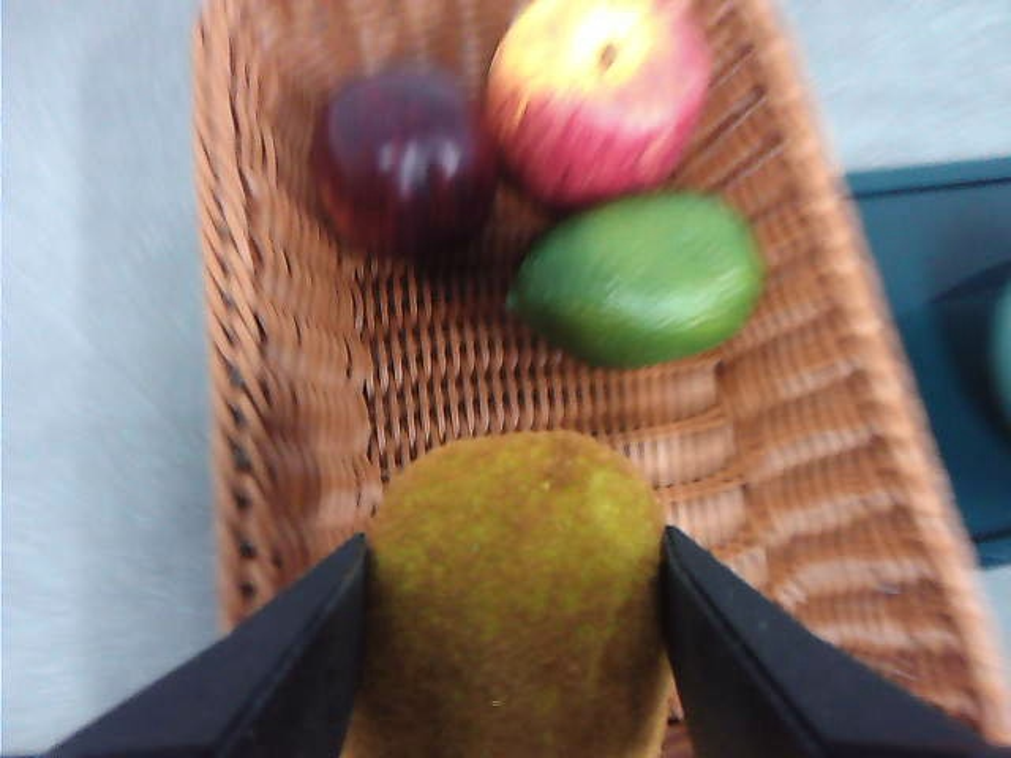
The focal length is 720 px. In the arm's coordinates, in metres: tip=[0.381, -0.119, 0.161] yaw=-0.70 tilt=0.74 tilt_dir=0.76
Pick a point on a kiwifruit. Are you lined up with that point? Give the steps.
Kiwifruit: pixel (514, 592)
Going straight down, the gripper lands at: (523, 552)
Gap right in the picture ≈ -0.004 m
Gap up in the picture ≈ -0.008 m
Picture right, in the arm's axes = (cos(yaw), sin(yaw)) = (cos(-0.70), sin(-0.70)) = (0.765, -0.644)
Picture up, in the arm's axes = (-sin(yaw), cos(yaw)) = (0.644, 0.765)
Move = gap right · picture right + gap up · picture up = -0.004 · (0.765, -0.644) + (-0.008) · (0.644, 0.765) = (-0.008, -0.004) m
Goal = tip + move = (0.381, -0.119) + (-0.008, -0.004) = (0.373, -0.123) m
Distance to move = √((-0.008)² + (-0.004)²) = 0.009 m
Lined up (within 0.02 m)? 0.009 < 0.02, so yes
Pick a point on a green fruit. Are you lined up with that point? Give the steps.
Green fruit: pixel (640, 280)
Going straight down, the gripper lands at: (523, 552)
Gap right in the picture ≈ 0.042 m
Gap up in the picture ≈ 0.089 m
Picture right, in the arm's axes = (cos(yaw), sin(yaw)) = (cos(-0.70), sin(-0.70)) = (0.765, -0.644)
Picture up, in the arm's axes = (-sin(yaw), cos(yaw)) = (0.644, 0.765)
Move = gap right · picture right + gap up · picture up = 0.042 · (0.765, -0.644) + 0.089 · (0.644, 0.765) = (0.089, 0.041) m
Goal = tip + move = (0.381, -0.119) + (0.089, 0.041) = (0.470, -0.078) m
Distance to move = √(0.089² + 0.041²) = 0.098 m
Lined up (within 0.02 m)? 0.098 ≥ 0.02, so no
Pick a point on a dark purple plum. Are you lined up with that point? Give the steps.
Dark purple plum: pixel (403, 158)
Going straight down, the gripper lands at: (523, 552)
Gap right in the picture ≈ -0.030 m
Gap up in the picture ≈ 0.121 m
Picture right, in the arm's axes = (cos(yaw), sin(yaw)) = (cos(-0.70), sin(-0.70)) = (0.765, -0.644)
Picture up, in the arm's axes = (-sin(yaw), cos(yaw)) = (0.644, 0.765)
Move = gap right · picture right + gap up · picture up = -0.030 · (0.765, -0.644) + 0.121 · (0.644, 0.765) = (0.055, 0.112) m
Goal = tip + move = (0.381, -0.119) + (0.055, 0.112) = (0.436, -0.007) m
Distance to move = √(0.055² + 0.112²) = 0.125 m
Lined up (within 0.02 m)? 0.125 ≥ 0.02, so no
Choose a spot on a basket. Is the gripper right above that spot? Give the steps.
Basket: pixel (790, 458)
Going straight down, the gripper lands at: (523, 552)
Gap right in the picture ≈ 0.097 m
Gap up in the picture ≈ 0.044 m
Picture right, in the arm's axes = (cos(yaw), sin(yaw)) = (cos(-0.70), sin(-0.70)) = (0.765, -0.644)
Picture up, in the arm's axes = (-sin(yaw), cos(yaw)) = (0.644, 0.765)
Move = gap right · picture right + gap up · picture up = 0.097 · (0.765, -0.644) + 0.044 · (0.644, 0.765) = (0.103, -0.029) m
Goal = tip + move = (0.381, -0.119) + (0.103, -0.029) = (0.484, -0.148) m
Distance to move = √(0.103² + (-0.029)²) = 0.107 m
Lined up (within 0.02 m)? 0.107 ≥ 0.02, so no
